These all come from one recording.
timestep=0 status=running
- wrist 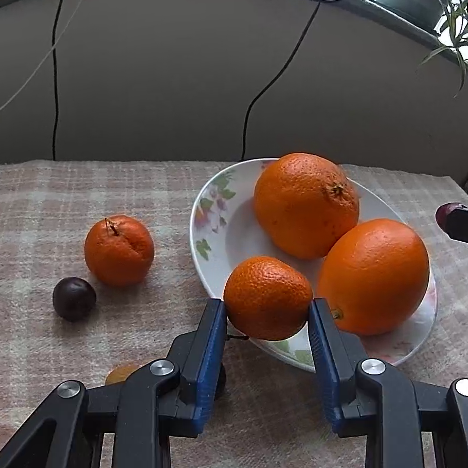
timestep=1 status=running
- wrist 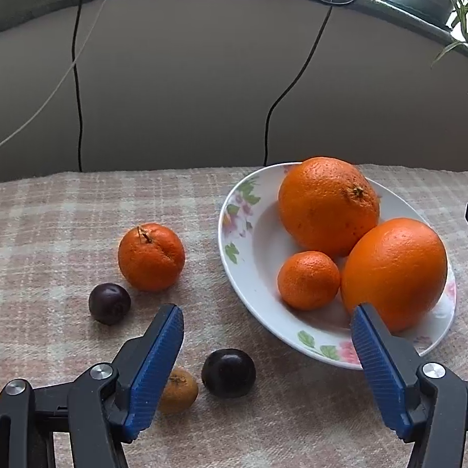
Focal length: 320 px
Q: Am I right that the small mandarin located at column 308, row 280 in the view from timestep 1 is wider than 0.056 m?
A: no
